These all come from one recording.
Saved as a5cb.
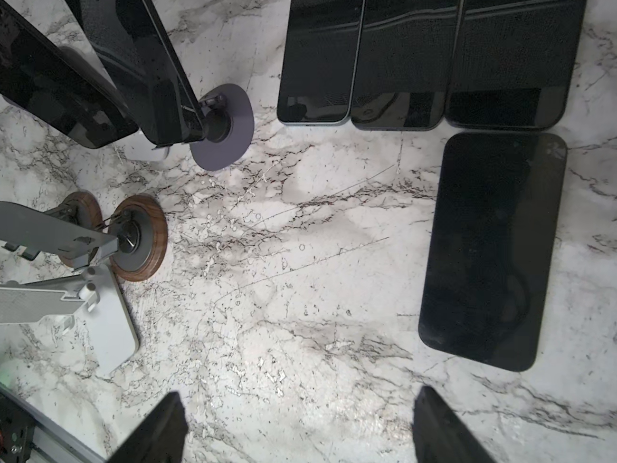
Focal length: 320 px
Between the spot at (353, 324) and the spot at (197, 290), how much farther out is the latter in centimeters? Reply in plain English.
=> That's about 6.1 cm.
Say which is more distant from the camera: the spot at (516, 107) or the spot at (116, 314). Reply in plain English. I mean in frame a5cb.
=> The spot at (116, 314) is further away.
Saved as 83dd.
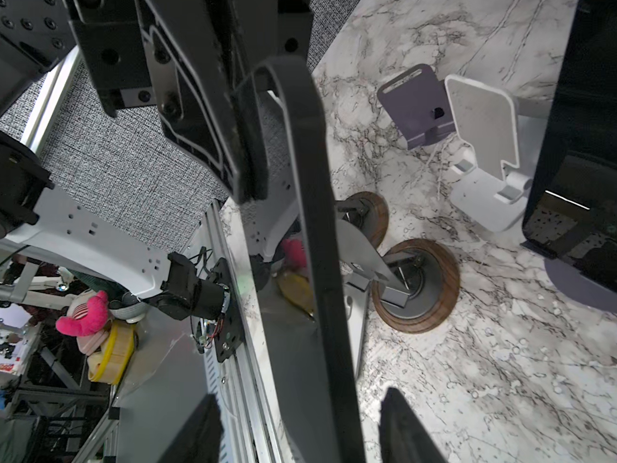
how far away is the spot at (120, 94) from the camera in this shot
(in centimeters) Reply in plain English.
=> The camera is 14.6 cm from the spot at (120, 94).
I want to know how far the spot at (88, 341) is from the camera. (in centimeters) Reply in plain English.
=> Around 80.7 cm.
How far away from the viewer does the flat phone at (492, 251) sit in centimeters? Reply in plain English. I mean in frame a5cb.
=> Approximately 22.7 cm.
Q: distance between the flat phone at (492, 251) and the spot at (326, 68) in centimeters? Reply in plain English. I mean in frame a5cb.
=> The distance is about 19.0 cm.
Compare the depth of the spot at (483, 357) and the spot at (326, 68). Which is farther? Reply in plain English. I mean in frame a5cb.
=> The spot at (326, 68), it's more distant.
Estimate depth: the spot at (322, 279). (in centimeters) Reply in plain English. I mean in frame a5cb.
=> Estimated at 27.7 cm.
